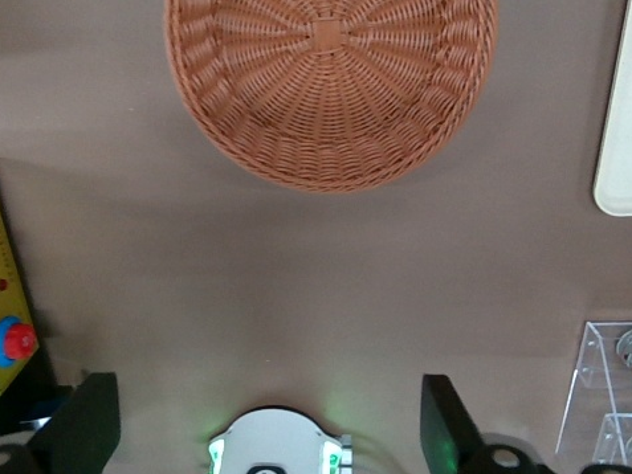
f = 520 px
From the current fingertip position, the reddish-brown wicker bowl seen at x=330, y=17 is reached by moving 0.03m right, 0.19m up and 0.36m forward.
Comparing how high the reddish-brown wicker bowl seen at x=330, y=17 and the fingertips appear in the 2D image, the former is higher.
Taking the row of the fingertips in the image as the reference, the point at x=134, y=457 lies below it.
